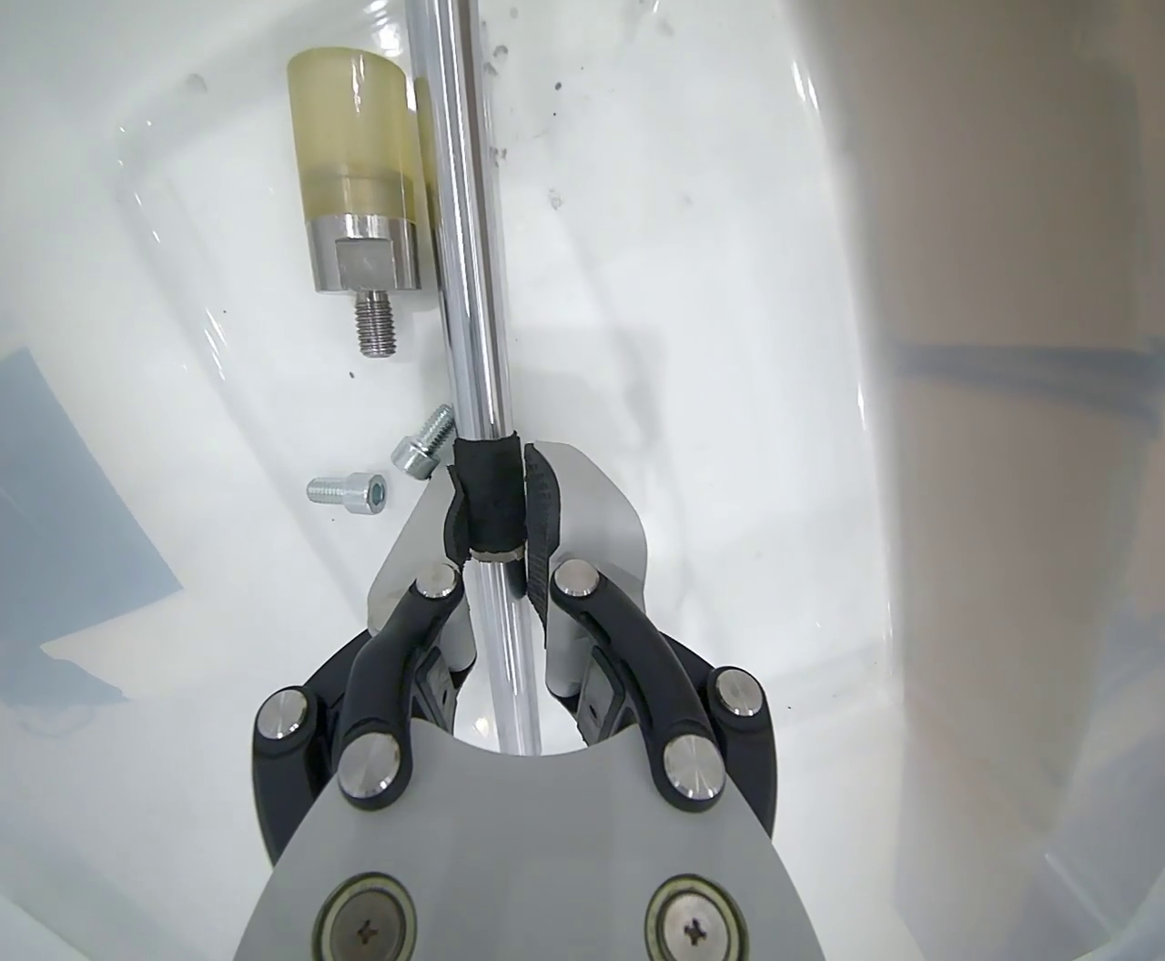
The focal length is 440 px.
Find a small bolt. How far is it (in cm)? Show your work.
Location: (361, 491)
Edge pixels: (306, 491), (386, 494)
Size in pixels = √((386 − 306)² + (494 − 491)²) = 80 px
Actual size ≈ 2.4 cm
Distance = focal length × actual size ÷ size in pixels = 440 × 2.4 ÷ 80 = 13.2 cm
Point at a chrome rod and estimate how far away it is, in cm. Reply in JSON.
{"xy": [442, 28], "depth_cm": 8.4}
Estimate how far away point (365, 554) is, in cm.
14.5
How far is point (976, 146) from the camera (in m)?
0.072
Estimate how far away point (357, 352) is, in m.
0.124
